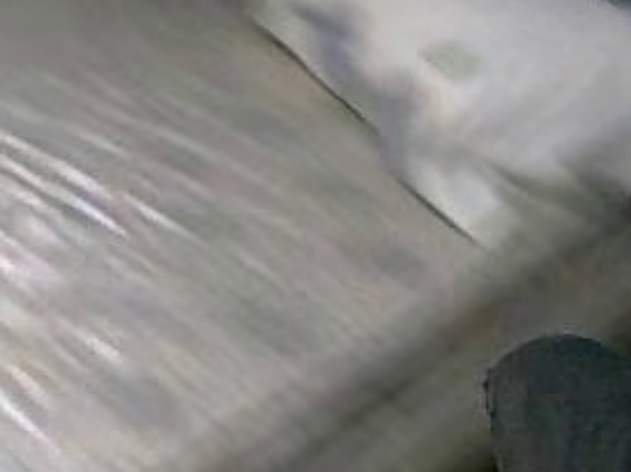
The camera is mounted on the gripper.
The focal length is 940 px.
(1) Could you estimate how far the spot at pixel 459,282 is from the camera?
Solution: 82.1 cm
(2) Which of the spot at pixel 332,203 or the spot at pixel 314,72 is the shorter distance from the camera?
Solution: the spot at pixel 332,203
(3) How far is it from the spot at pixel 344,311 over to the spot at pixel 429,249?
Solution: 12.9 cm
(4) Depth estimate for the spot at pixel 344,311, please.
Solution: 77.0 cm
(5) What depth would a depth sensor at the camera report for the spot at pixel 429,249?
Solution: 86.3 cm
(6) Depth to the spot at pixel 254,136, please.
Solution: 105.6 cm
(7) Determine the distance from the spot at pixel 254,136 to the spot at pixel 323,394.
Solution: 44.0 cm
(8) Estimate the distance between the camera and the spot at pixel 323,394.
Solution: 68.5 cm
